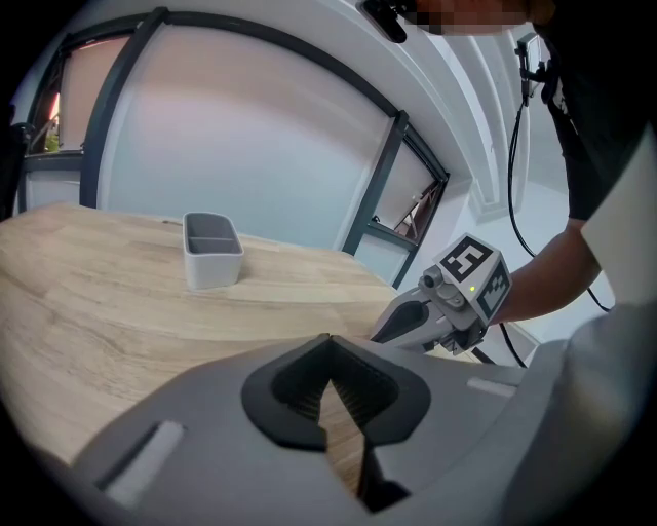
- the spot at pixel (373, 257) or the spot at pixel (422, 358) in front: the spot at pixel (422, 358)
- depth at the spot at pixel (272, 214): 866 mm
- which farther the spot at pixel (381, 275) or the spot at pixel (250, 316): the spot at pixel (381, 275)
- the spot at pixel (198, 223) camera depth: 241 mm
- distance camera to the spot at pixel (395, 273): 1804 mm
